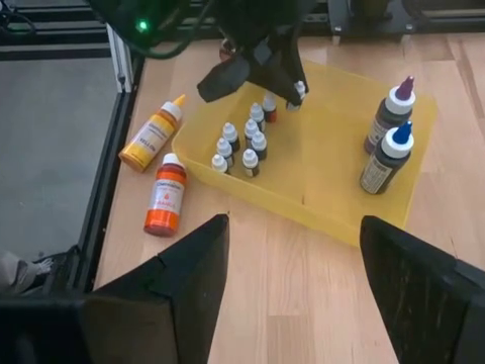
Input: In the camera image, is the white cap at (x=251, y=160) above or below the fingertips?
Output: above
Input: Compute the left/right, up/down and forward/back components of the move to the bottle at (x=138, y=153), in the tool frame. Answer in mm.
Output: left 166mm; down 53mm; forward 286mm
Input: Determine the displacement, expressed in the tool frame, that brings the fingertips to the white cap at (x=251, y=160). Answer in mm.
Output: left 29mm; down 55mm; forward 264mm
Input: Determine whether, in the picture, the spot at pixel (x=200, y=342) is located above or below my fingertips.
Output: below
